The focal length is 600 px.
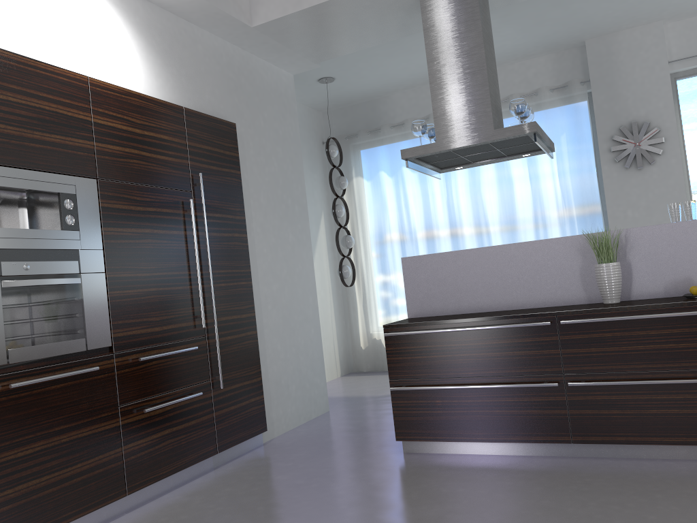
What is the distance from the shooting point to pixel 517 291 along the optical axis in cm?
406

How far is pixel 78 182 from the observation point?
3334 mm

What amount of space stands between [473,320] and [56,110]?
2664 mm

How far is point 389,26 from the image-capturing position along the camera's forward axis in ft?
16.1

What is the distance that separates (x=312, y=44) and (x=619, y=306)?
3264mm

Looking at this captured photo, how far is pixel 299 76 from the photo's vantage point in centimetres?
668

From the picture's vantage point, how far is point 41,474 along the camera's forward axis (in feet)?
9.63

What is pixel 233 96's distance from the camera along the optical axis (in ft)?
15.9

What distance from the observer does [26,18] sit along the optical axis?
3230mm

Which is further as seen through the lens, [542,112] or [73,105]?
[542,112]

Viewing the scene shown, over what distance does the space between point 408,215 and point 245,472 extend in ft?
14.2

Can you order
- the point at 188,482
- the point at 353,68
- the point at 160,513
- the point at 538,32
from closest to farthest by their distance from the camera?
the point at 160,513 < the point at 188,482 < the point at 538,32 < the point at 353,68

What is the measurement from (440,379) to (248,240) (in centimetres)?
192

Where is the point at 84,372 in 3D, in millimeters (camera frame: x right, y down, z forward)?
(-1385, 581, 3170)

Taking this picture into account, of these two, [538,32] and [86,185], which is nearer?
[86,185]

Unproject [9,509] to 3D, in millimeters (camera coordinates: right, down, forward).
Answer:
(-1559, 1142, 2779)

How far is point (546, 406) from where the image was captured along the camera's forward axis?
353cm

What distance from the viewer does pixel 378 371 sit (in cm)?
782

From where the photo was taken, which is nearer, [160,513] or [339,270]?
[160,513]

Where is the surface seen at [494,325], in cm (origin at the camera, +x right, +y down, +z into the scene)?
(89, 39, 366)

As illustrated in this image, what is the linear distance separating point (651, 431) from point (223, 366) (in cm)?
272

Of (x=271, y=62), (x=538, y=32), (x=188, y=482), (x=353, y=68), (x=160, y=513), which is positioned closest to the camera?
(x=160, y=513)

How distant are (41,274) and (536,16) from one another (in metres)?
4.94
